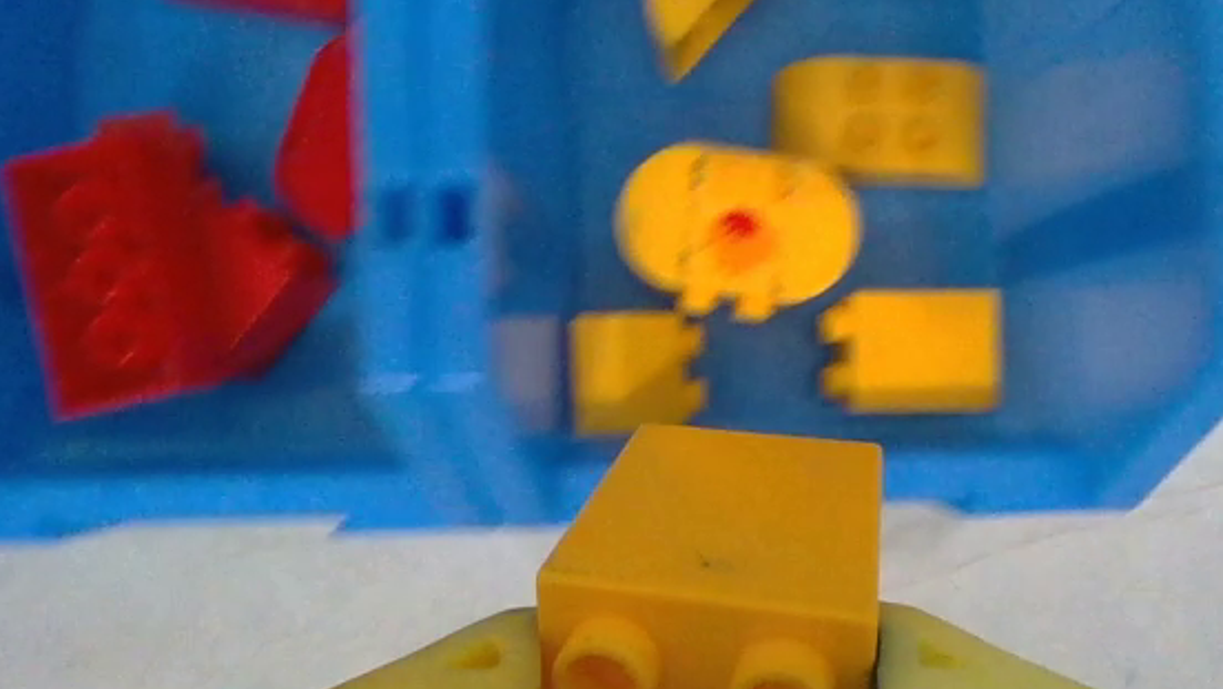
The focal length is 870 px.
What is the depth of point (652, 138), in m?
0.27
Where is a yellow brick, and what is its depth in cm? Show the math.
Position in the image: (707, 597)
Edges: (544, 640), (874, 651)
Size in the image = √((874 - 544)² + (651 - 640)²) = 330 px
Actual size ≈ 3.0 cm
Distance from the camera = focal length · actual size / size in the image = 870 · 3.0 / 330 = 7.9 cm
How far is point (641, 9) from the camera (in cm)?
26.7
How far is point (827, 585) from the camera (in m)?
0.08
